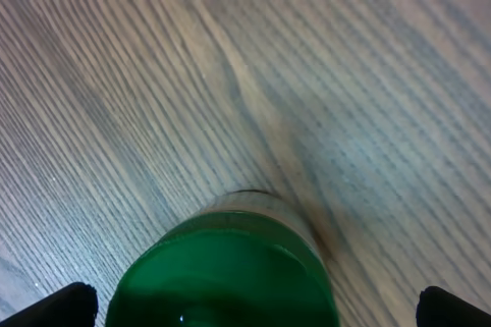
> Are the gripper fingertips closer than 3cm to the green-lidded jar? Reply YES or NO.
YES
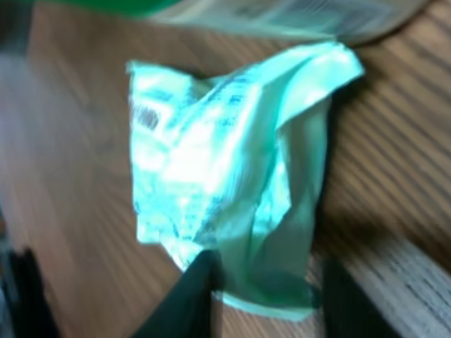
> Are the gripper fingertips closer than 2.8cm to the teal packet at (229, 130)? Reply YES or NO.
NO
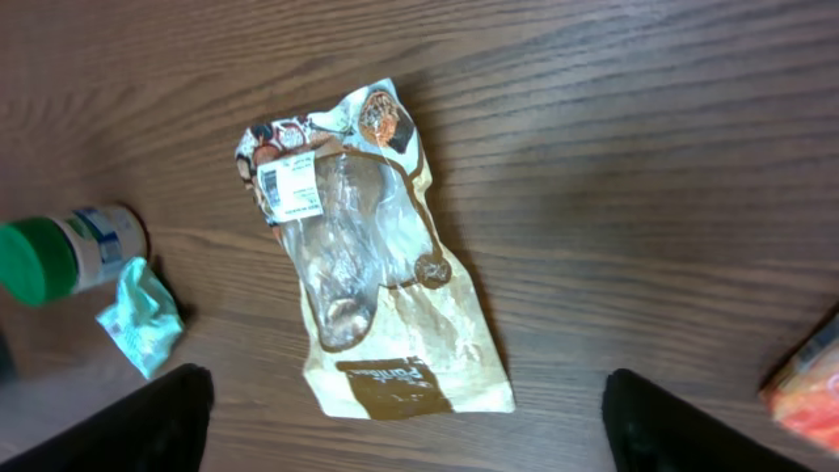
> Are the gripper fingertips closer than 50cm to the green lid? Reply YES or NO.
YES
